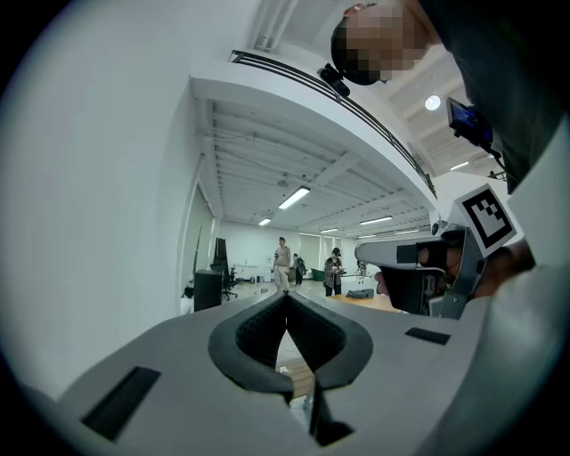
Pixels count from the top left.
### distance camera the point at (x=196, y=173)
Reply in plain English.
As far as I can tell, the point at (x=196, y=173) is 1.56 meters from the camera.

### Estimate the distance between the camera and the point at (x=308, y=207). Reply in plain English.
The distance between the lens and the point at (x=308, y=207) is 3.93 meters.

### So how much further back is the point at (x=249, y=259) than the point at (x=301, y=195), then? Reply in plain English.
The depth of the point at (x=249, y=259) exceeds that of the point at (x=301, y=195) by 2.54 meters.

